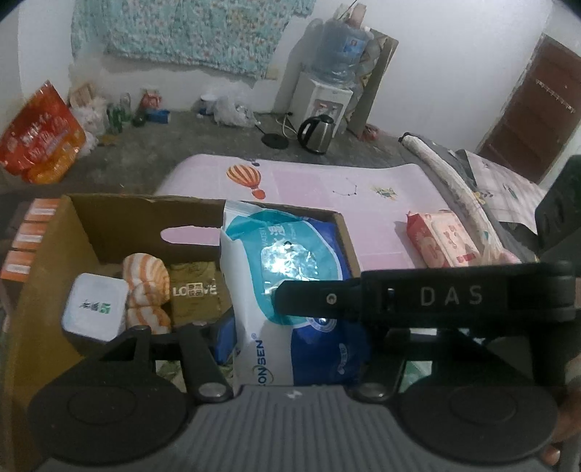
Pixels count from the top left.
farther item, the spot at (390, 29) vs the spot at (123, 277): the spot at (390, 29)
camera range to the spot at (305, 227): 0.16 metres
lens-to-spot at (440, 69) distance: 1.49 metres
